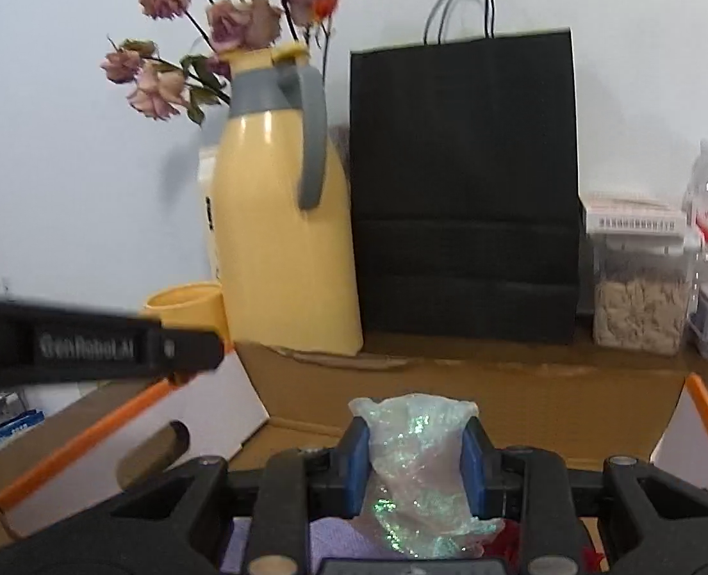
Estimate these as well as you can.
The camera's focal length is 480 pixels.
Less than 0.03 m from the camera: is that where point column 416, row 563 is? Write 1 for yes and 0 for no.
0

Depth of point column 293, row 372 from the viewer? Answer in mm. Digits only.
344

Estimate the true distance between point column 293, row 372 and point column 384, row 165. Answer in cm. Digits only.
27.3

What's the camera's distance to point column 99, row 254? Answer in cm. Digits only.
96.9

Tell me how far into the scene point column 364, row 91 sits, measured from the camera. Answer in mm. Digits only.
506

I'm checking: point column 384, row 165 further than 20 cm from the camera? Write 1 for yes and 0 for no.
1

